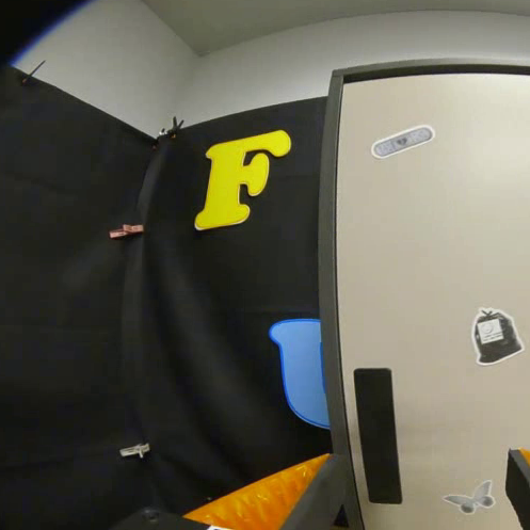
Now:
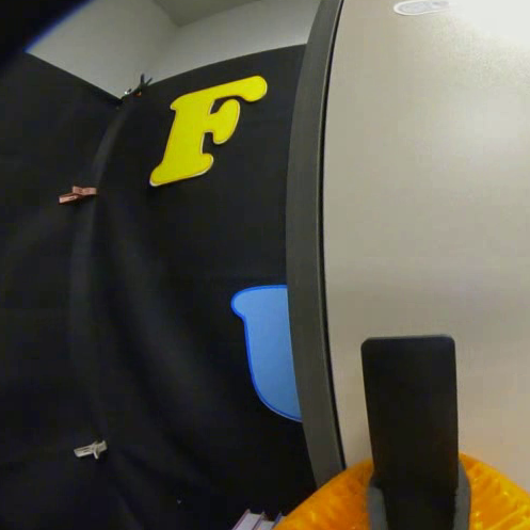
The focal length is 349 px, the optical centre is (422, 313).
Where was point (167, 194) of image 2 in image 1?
[210, 236]
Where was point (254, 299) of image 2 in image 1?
[289, 329]
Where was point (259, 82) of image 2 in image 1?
[283, 137]
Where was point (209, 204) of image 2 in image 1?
[245, 244]
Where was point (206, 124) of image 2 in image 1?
[240, 175]
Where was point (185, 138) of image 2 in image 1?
[222, 187]
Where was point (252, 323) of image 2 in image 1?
[287, 350]
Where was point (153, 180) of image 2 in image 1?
[197, 225]
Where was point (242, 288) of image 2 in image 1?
[279, 320]
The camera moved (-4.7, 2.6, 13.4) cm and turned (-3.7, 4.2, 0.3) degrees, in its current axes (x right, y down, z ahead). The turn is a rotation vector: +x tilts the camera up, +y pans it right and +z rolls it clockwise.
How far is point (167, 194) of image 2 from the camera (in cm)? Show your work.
Same point in image 1: (210, 236)
Lens distortion: too large to triangulate
Depth ≈ 53.7 cm
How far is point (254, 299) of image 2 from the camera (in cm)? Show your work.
Same point in image 1: (289, 329)
Lens distortion: too large to triangulate
Depth ≈ 57.5 cm
